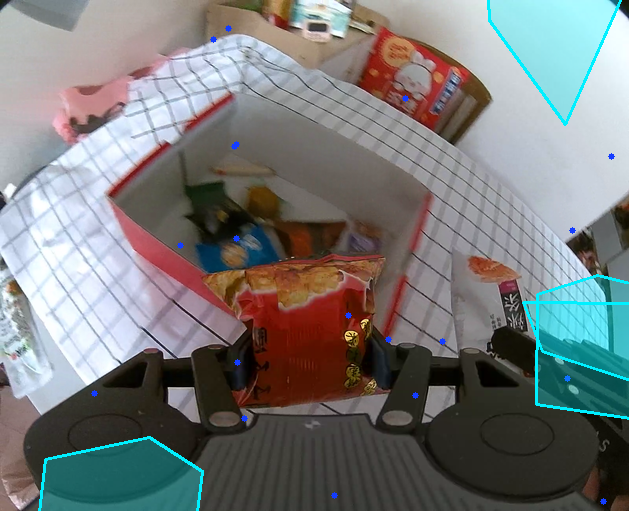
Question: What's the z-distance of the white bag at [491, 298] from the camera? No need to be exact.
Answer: About 7 inches.

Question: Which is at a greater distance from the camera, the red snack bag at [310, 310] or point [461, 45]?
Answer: Point [461, 45] is further away.

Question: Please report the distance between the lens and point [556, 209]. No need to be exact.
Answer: It's roughly 40 inches from the lens.

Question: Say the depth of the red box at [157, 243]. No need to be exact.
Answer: I'd estimate 9 inches.

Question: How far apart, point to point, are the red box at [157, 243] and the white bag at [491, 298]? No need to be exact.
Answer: Around 10 inches, point to point.

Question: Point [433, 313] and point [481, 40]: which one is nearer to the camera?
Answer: I'd say point [433, 313].

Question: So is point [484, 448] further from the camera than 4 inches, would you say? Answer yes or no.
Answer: No.

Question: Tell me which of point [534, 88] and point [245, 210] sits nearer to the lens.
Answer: Point [245, 210] is the nearer one.

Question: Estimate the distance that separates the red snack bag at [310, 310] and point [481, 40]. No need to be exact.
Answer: Just about 46 inches.

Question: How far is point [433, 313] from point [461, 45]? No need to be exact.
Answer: It comes to 40 inches.

